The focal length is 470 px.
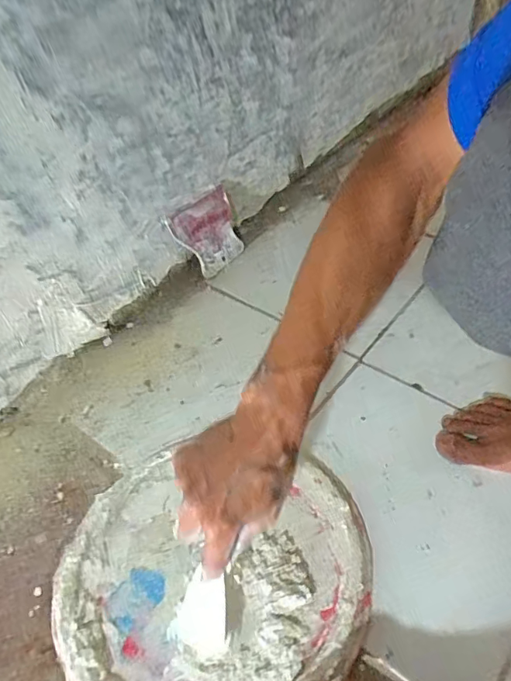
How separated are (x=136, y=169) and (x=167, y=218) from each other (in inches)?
3.16

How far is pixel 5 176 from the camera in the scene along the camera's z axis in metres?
0.546

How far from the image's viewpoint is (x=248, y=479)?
1.051 feet

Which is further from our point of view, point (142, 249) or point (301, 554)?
point (142, 249)

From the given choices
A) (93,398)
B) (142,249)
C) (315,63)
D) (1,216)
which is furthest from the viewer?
(315,63)

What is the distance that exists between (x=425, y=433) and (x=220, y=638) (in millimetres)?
324

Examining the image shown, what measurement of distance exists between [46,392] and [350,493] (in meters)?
0.430

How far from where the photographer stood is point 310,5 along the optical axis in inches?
31.78

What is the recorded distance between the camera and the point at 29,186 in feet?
1.860

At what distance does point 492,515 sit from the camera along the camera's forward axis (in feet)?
1.524

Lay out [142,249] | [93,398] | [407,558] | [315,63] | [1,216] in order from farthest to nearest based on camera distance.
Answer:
[315,63]
[142,249]
[93,398]
[1,216]
[407,558]

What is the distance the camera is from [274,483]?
1.065 ft

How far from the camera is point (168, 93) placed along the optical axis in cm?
66.4

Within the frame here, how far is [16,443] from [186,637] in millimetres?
359

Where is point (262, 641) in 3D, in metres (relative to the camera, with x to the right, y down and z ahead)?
(0.006, 0.271, 0.387)

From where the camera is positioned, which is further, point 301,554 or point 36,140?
point 36,140

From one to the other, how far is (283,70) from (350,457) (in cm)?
63.2

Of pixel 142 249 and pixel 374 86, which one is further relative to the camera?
pixel 374 86

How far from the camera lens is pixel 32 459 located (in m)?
0.595

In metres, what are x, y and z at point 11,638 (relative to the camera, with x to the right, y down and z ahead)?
(-0.242, 0.298, 0.449)

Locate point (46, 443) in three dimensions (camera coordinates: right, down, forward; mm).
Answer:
(-264, 136, 609)

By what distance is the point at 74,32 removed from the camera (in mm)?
555

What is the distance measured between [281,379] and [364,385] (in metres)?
0.291
